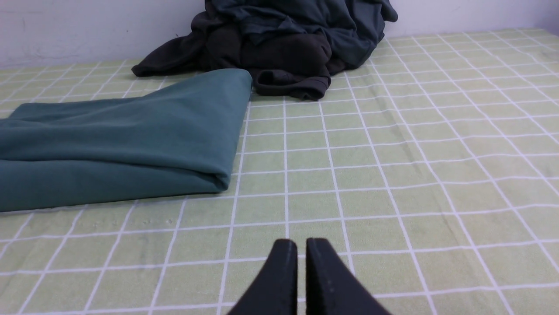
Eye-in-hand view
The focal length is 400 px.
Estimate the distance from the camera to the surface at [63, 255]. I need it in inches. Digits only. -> 13.0
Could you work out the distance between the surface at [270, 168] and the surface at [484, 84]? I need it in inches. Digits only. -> 13.4
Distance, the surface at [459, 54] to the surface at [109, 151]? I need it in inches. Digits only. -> 21.8
